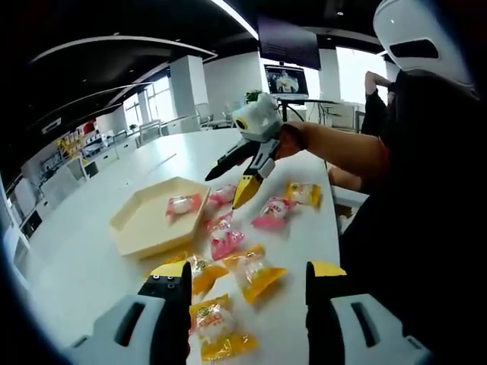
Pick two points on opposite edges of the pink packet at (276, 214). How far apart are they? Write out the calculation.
Real size ~ 3.9 cm
Edge pixels: (264, 206), (286, 222)
Size in the image = sqrt((286 - 264)**2 + (222 - 206)**2) = 27 px
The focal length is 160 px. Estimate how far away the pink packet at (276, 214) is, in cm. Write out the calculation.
Depth = focal length * real size / size in the image = 160 * 3.9 / 27 = 23.1 cm
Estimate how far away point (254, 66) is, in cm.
352.2
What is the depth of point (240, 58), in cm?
346.2
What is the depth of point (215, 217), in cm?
25.9
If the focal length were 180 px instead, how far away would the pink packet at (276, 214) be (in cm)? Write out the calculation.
Depth = focal length * real size / size in the image = 180 * 3.9 / 27 = 26.0 cm
